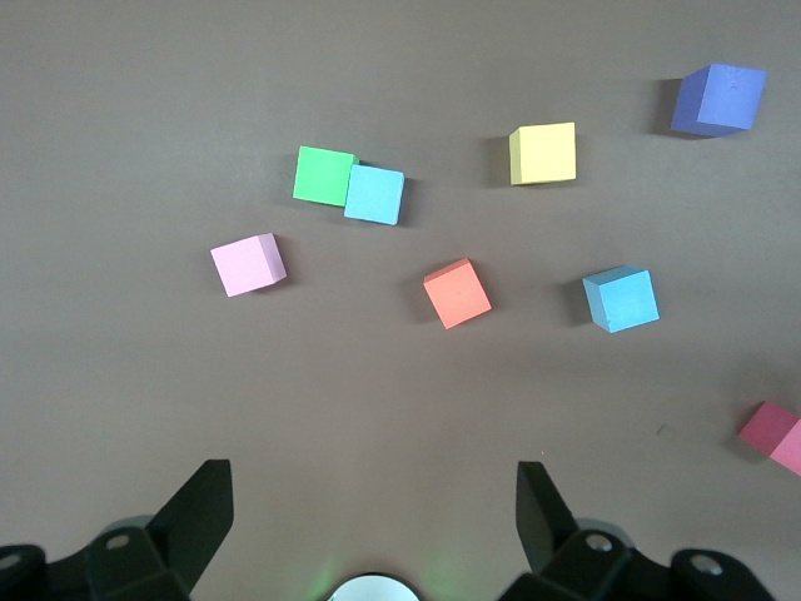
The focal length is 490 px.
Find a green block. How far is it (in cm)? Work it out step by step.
Location: (323, 169)
Edges: (296, 171), (348, 180)
Size in the image = sqrt((348 - 296)**2 + (180 - 171)**2) = 53 px
Actual size ~ 6.0 cm
Distance from the camera = focal length * actual size / size in the image = 490 * 6.0 / 53 = 55.5 cm
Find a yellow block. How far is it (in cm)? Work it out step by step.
Location: (541, 149)
Edges: (511, 156), (575, 151)
Size in the image = sqrt((575 - 511)**2 + (156 - 151)**2) = 64 px
Actual size ~ 7.0 cm
Distance from the camera = focal length * actual size / size in the image = 490 * 7.0 / 64 = 53.6 cm
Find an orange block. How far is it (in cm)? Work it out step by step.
Location: (454, 288)
Edges: (444, 268), (468, 318)
Size in the image = sqrt((468 - 444)**2 + (318 - 268)**2) = 55 px
Actual size ~ 6.6 cm
Distance from the camera = focal length * actual size / size in the image = 490 * 6.6 / 55 = 58.8 cm
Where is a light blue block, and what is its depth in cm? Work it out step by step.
Location: (621, 299)
Edges: (589, 307), (652, 290)
Size in the image = sqrt((652 - 589)**2 + (307 - 290)**2) = 65 px
Actual size ~ 7.4 cm
Distance from the camera = focal length * actual size / size in the image = 490 * 7.4 / 65 = 55.8 cm
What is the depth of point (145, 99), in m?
0.60
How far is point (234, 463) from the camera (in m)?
0.69
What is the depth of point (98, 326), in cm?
66.1
